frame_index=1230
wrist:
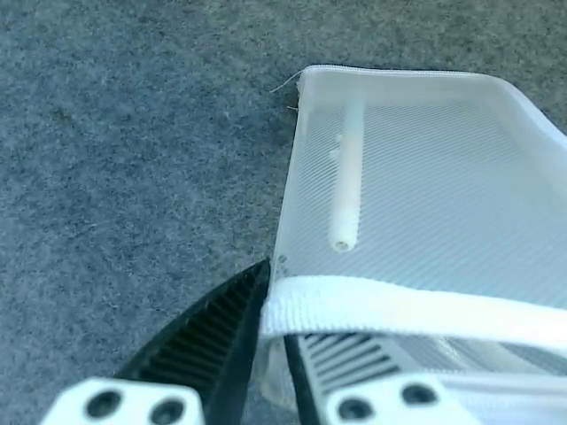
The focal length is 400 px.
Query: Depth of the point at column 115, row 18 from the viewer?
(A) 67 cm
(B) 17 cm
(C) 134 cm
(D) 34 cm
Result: D
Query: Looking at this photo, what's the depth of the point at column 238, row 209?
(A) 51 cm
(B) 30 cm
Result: B
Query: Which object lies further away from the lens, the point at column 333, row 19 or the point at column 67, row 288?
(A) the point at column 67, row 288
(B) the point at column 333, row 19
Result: B
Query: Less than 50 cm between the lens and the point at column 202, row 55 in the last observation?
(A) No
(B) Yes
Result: B
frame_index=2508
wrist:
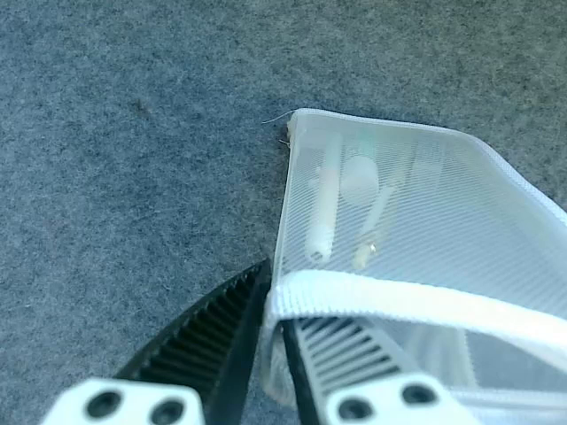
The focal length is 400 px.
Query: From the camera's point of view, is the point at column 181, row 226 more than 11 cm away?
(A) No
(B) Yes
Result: B
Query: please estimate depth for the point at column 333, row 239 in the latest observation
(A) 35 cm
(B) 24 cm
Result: B
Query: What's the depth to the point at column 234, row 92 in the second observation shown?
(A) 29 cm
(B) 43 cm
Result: A
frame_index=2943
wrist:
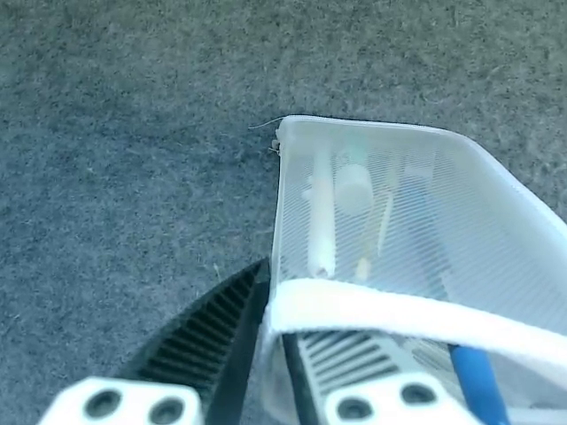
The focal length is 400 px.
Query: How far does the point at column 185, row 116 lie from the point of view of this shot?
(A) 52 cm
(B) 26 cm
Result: B
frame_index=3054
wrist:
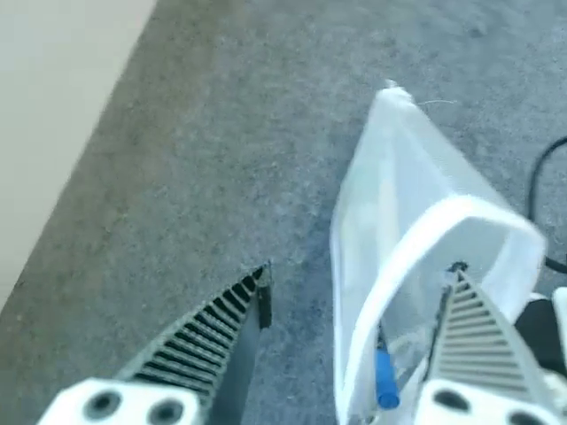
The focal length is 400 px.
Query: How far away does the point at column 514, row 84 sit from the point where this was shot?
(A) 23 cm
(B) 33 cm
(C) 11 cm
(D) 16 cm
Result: B
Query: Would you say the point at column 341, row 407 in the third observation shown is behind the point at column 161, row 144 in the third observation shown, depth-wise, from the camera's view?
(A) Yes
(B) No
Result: B
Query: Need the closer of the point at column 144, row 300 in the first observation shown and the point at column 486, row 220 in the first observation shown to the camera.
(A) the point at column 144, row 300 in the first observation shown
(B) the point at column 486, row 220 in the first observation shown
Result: B
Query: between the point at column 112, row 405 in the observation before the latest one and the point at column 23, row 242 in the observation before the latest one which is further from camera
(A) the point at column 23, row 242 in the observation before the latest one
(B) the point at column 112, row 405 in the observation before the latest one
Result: A
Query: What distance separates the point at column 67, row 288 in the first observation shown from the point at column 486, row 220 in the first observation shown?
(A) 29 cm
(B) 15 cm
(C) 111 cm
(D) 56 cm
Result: A
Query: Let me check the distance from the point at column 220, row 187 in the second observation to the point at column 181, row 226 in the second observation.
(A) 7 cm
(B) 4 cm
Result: B
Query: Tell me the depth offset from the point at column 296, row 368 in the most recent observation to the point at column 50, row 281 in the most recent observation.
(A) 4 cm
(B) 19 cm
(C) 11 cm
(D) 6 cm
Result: C
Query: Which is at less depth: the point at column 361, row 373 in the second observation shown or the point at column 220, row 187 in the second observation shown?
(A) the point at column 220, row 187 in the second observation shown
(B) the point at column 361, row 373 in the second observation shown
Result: B
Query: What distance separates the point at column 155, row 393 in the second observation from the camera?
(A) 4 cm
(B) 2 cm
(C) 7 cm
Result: C
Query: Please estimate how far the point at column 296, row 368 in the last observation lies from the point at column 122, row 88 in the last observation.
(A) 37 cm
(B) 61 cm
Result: A
